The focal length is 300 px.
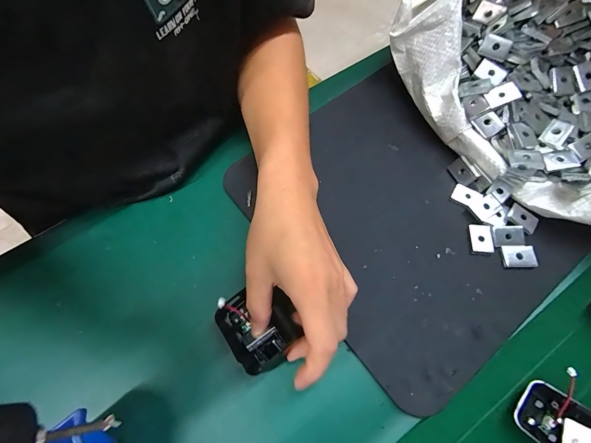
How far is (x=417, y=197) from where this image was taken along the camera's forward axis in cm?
32.2

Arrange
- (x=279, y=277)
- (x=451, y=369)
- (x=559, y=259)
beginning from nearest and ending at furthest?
(x=279, y=277) < (x=451, y=369) < (x=559, y=259)

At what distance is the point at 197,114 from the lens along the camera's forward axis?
307 mm

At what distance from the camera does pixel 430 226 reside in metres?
0.306

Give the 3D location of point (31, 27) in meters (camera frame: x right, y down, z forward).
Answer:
(-0.139, -0.102, 0.159)

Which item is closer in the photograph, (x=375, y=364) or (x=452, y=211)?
(x=375, y=364)

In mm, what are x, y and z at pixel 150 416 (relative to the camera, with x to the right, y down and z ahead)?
(-120, 161, 250)

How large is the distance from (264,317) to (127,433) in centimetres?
14.4

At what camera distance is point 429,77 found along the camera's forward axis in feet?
1.051

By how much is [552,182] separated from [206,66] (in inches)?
13.29

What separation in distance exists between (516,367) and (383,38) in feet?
5.511

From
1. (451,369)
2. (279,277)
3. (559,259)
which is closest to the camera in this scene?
(279,277)

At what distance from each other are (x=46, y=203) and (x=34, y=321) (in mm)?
109

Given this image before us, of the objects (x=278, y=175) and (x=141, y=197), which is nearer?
(x=278, y=175)

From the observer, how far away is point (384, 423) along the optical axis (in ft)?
0.802

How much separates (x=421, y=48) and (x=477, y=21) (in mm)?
69

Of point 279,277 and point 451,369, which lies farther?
point 451,369

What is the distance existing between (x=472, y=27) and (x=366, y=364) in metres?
0.359

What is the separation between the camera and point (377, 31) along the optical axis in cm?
156.3

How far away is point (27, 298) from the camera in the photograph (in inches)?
11.13

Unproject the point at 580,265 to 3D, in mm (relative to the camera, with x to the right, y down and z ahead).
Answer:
(262, 40, 278)

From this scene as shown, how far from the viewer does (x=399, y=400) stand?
24.5 cm

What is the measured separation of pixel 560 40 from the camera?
1.028ft
